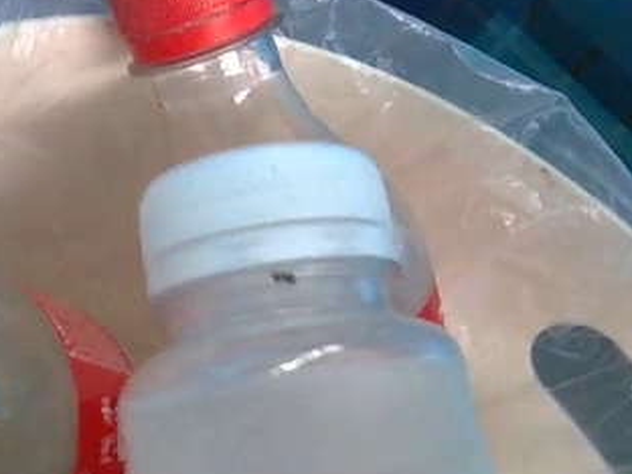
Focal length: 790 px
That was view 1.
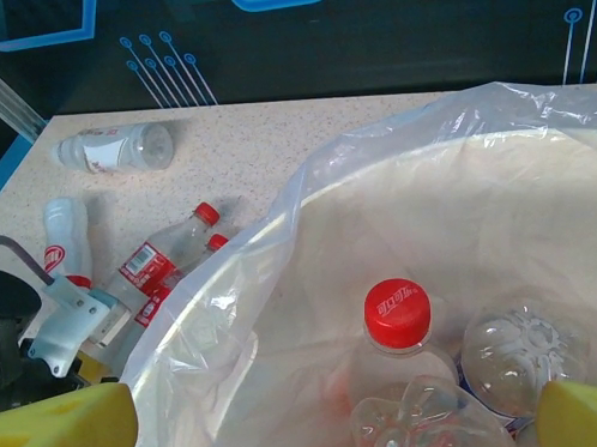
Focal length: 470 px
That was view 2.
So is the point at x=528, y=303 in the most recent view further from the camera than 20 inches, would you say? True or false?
False
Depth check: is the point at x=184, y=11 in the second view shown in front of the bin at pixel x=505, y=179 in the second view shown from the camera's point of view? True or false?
False
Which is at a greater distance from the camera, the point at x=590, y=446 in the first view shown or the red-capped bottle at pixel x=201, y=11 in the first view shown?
The point at x=590, y=446 in the first view shown is farther.
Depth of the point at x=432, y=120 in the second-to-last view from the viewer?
That's 8.0 inches.
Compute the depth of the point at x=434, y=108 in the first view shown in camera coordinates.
7.9 inches, roughly.
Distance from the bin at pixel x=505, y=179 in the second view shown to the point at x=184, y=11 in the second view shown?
~22.4 inches
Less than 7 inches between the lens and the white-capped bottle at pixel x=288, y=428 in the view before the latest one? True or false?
True
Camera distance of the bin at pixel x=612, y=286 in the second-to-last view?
Its depth is about 8.6 inches.
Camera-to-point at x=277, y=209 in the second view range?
The depth is 7.4 inches.
